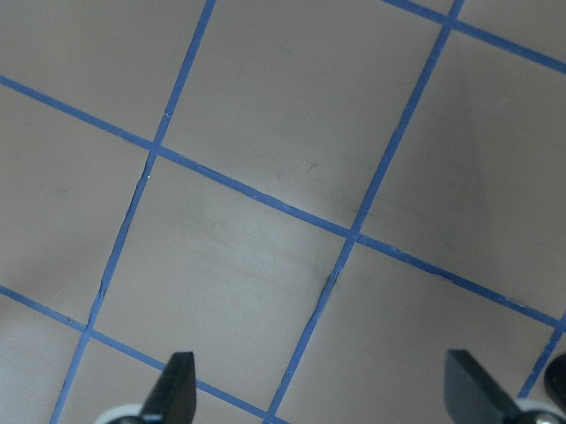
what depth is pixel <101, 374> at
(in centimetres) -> 50.3 centimetres.
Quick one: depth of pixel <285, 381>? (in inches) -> 18.7 inches, roughly.
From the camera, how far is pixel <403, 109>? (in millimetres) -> It's roughly 430 millimetres from the lens.
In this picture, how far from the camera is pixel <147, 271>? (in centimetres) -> Estimated at 48.2 centimetres.
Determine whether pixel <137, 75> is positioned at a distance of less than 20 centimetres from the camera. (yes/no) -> No
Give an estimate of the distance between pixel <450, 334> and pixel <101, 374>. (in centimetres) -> About 41.7 centimetres, straight-line.
